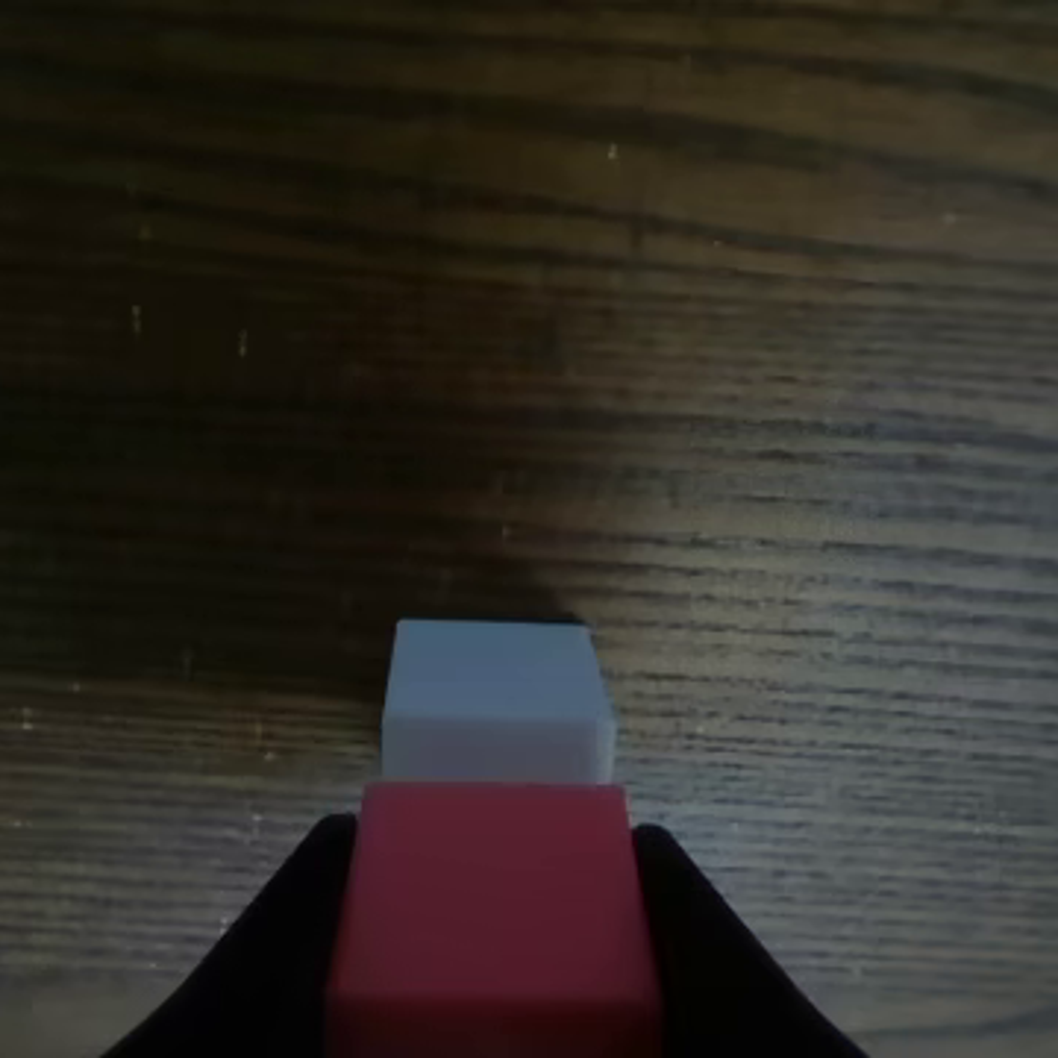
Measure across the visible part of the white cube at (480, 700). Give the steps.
Actual span: about 2.7 cm
Edges: (386, 699), (609, 703)
Span in the image = sqrt((609 - 386)^2 + (703 - 699)^2) = 223 px
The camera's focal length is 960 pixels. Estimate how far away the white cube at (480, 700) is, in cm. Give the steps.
Depth = focal length * actual span / span in the image = 960 * 2.7 / 223 = 11.6 cm
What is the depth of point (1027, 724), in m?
0.136
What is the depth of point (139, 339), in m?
0.117
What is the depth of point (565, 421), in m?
0.121
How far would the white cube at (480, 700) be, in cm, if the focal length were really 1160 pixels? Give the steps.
Depth = focal length * actual span / span in the image = 1160 * 2.7 / 223 = 14.0 cm
